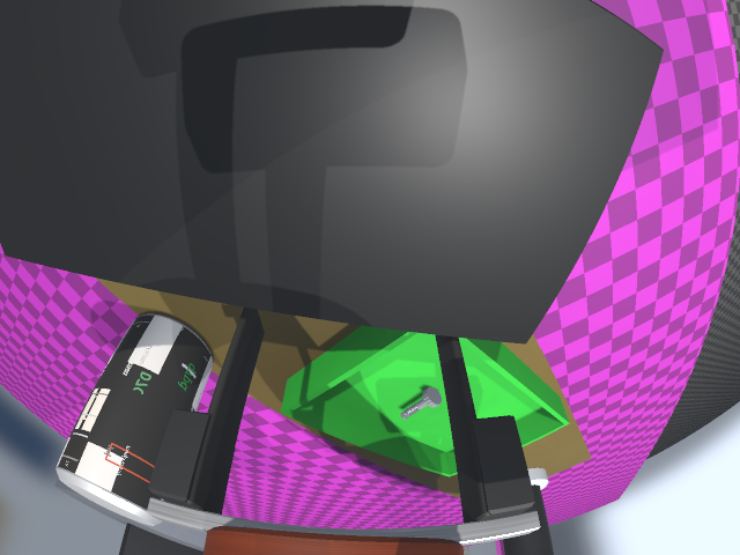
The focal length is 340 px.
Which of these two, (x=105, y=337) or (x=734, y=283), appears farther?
(x=734, y=283)

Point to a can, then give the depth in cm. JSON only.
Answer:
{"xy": [134, 414], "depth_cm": 13.4}

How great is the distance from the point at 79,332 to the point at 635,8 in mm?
420

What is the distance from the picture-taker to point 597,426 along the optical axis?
299 millimetres

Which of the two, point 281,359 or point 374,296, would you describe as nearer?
point 374,296

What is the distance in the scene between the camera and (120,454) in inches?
4.56

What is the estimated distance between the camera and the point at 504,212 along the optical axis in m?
0.082

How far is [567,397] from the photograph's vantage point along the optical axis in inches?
9.92

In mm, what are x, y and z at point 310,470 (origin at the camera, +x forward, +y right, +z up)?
(338, -68, -219)

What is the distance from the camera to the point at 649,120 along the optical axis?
4.49 inches

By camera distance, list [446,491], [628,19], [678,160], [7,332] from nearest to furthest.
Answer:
[628,19]
[678,160]
[7,332]
[446,491]

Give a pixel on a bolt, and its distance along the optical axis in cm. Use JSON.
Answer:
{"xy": [429, 399], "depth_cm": 21.5}

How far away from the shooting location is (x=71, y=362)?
0.785ft

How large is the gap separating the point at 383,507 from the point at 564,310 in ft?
1.414

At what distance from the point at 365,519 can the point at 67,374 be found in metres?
0.524

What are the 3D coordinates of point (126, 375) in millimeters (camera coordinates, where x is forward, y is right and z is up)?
(147, -133, -54)

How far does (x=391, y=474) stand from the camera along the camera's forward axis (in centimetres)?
34.4

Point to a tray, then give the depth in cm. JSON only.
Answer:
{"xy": [404, 384], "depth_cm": 22.4}

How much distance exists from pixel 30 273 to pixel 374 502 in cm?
50.0

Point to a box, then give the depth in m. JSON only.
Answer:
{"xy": [320, 150], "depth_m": 0.073}

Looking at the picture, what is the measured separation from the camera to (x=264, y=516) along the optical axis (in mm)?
528
